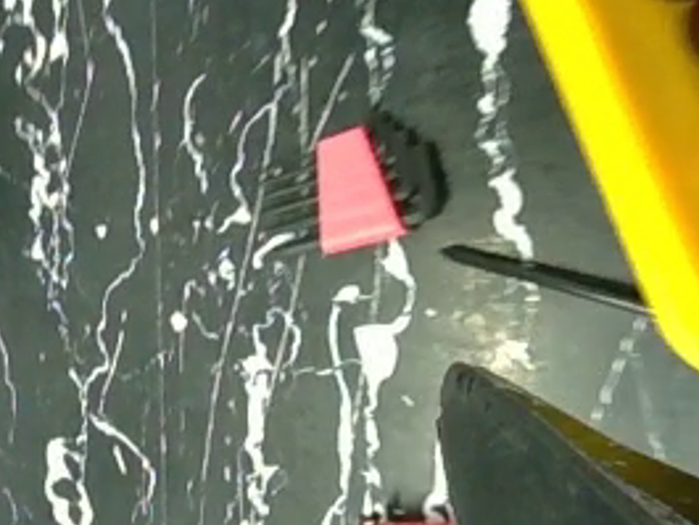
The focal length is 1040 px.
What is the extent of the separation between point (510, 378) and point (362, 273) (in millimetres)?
56

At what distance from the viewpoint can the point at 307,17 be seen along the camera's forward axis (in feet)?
1.100

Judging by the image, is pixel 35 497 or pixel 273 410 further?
pixel 35 497

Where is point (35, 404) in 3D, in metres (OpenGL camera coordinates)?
(-0.131, -0.060, -0.417)

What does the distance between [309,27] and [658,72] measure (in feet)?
0.403

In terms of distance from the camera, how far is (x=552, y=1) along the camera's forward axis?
0.234 metres

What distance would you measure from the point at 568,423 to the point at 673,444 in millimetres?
185

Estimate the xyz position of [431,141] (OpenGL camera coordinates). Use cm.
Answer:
(2.3, 3.6, -31.8)

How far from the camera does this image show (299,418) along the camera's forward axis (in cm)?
35.2

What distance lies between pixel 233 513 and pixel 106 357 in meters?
0.078

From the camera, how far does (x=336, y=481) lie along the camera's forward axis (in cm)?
34.8

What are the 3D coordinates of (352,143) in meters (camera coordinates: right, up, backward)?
(0.000, 0.037, -0.326)

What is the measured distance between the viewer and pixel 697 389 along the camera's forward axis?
29.0 cm

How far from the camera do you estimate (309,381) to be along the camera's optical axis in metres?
0.349

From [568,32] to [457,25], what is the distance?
8.3 cm

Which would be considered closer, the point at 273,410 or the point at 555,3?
the point at 555,3

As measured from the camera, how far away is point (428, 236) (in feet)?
1.057

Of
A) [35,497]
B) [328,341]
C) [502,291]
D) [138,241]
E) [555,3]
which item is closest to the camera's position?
[555,3]

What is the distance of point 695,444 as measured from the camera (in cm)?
29.1

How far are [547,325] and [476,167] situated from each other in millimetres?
50

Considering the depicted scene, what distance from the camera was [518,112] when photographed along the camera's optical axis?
12.00 inches

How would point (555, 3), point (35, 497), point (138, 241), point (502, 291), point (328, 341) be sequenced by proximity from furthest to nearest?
point (35, 497) → point (138, 241) → point (328, 341) → point (502, 291) → point (555, 3)
